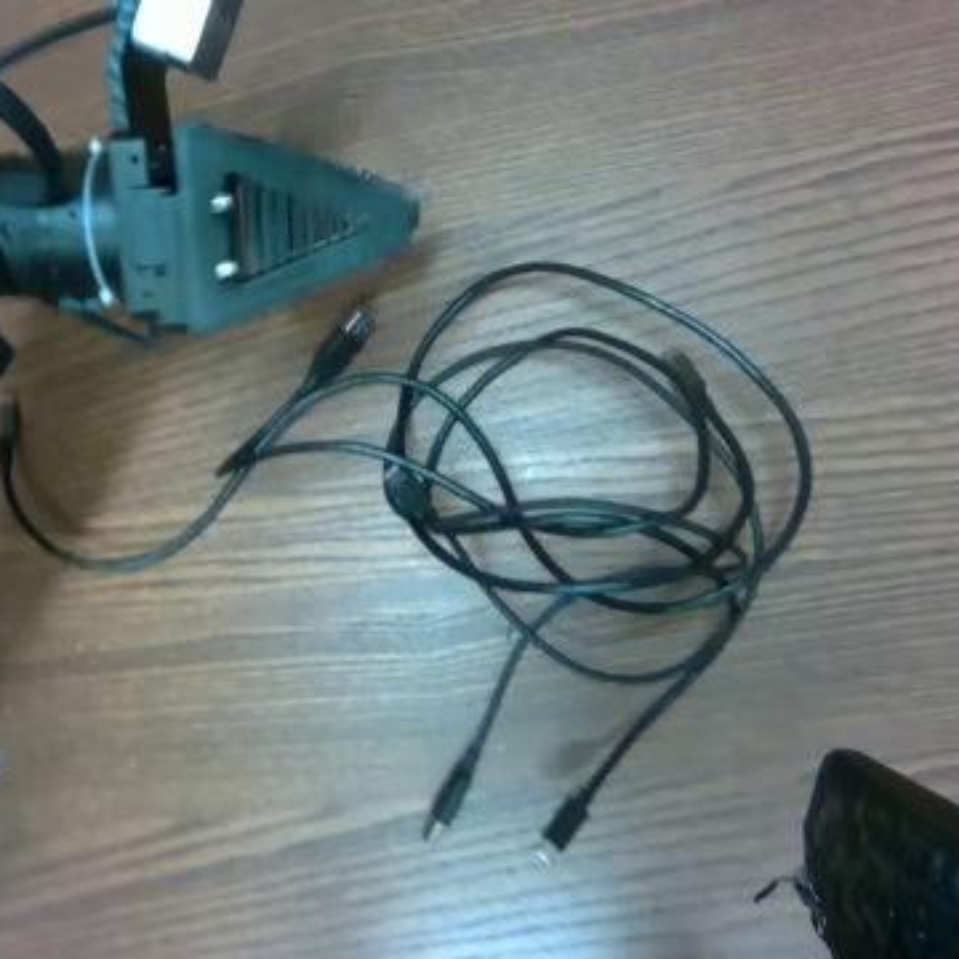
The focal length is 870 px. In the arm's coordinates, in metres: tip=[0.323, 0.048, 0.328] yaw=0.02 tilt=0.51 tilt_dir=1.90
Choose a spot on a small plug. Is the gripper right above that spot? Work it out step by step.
Small plug: pixel (448, 797)
Spot straight below the gripper: (508, 584)
Gap right in the image ≈ -0.030 m
Gap up in the image ≈ -0.105 m
Image right, in the arm's axes = (cos(yaw), sin(yaw)) = (cos(0.02), sin(0.02)) = (1.000, 0.020)
Image up, in the arm's axes = (-sin(yaw), cos(yaw)) = (-0.020, 1.000)
Move = gap right * image right + gap up * image up = -0.030 * (1.000, 0.020) + (-0.105) * (-0.020, 1.000) = (-0.028, -0.106) m
Target = tip + move = (0.323, 0.048) + (-0.028, -0.106) = (0.295, -0.058) m
Distance to move = sqrt((-0.028)^2 + (-0.106)^2) = 0.110 m
Lined up (within 0.02 m)? 0.110 >= 0.02, so no
